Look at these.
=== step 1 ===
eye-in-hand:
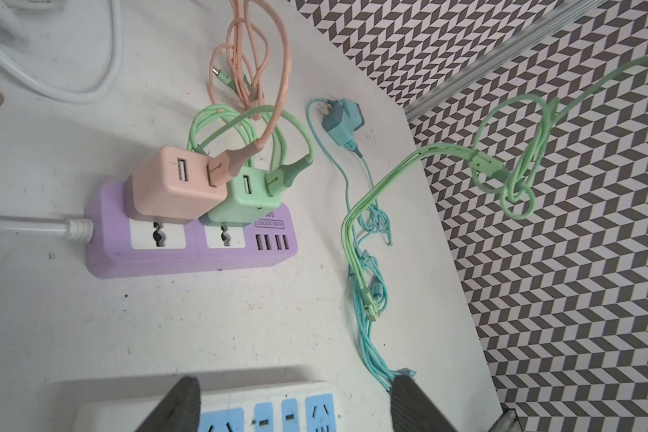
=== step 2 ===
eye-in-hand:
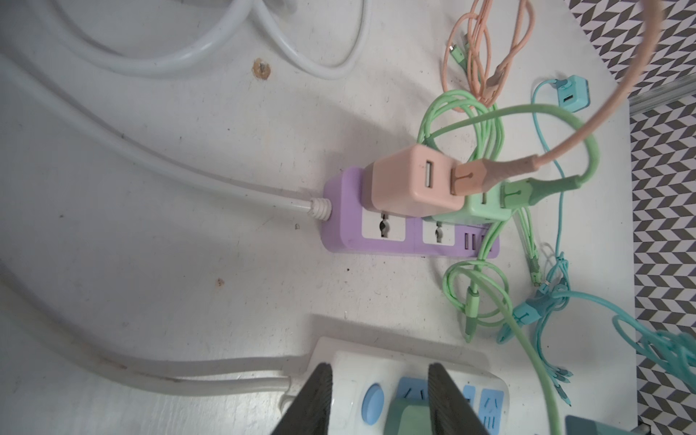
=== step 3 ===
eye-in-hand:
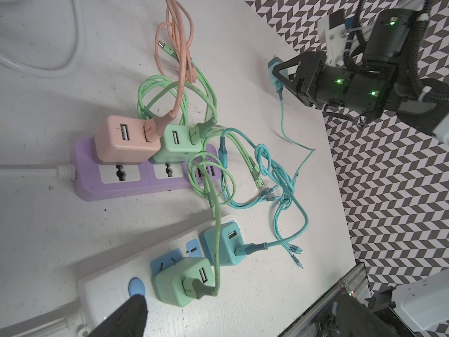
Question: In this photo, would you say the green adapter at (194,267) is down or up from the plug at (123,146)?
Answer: down

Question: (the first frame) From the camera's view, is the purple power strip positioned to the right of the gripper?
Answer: No.

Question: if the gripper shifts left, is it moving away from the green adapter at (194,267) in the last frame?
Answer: No.

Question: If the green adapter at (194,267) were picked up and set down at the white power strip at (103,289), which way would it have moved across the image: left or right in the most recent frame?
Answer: left

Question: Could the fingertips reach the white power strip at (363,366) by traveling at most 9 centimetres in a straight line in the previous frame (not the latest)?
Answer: Yes.

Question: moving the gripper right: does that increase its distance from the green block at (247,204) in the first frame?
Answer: Yes.

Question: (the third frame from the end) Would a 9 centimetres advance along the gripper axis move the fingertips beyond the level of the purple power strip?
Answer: No.

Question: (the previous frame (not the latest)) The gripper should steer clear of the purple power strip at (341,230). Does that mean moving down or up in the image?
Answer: down

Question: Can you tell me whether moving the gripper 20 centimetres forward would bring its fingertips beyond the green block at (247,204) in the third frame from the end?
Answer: Yes.

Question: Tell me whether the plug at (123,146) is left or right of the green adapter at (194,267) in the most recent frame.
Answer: left

